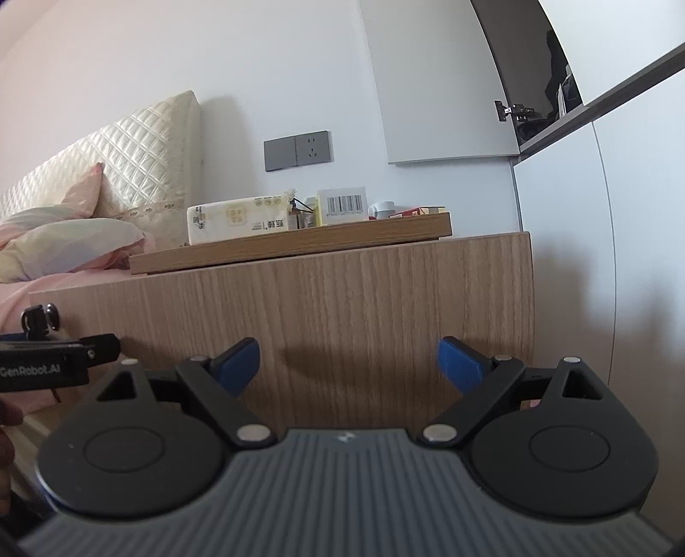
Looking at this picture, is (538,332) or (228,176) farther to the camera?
(228,176)

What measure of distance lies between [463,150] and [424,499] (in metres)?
0.78

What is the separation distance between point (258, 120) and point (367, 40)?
0.37 meters

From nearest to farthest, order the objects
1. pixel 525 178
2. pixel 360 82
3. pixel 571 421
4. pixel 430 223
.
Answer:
pixel 571 421, pixel 430 223, pixel 525 178, pixel 360 82

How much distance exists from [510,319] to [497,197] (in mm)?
696

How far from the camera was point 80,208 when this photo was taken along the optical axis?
22.57 inches

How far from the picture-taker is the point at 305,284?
129 mm

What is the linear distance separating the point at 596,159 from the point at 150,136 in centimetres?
95.9

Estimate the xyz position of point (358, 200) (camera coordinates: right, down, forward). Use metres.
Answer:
(0.012, -0.068, 0.327)

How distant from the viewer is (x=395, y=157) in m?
0.72

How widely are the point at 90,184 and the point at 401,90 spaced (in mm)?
858

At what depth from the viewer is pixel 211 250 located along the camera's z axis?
328mm

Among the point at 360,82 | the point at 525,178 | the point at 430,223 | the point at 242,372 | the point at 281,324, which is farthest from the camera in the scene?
the point at 360,82

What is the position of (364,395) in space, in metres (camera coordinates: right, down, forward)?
(0.008, 0.060, 0.139)

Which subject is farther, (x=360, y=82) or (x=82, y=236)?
(x=360, y=82)

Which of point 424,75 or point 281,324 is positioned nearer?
point 281,324

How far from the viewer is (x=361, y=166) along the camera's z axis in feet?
2.44

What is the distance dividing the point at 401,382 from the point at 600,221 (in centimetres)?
47.7

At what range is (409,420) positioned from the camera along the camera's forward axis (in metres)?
0.14

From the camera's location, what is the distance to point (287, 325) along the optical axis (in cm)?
13.4

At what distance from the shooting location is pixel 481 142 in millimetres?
689

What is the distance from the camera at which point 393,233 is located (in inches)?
12.40

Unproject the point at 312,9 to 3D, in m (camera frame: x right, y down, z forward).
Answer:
(-0.105, -0.766, 0.721)
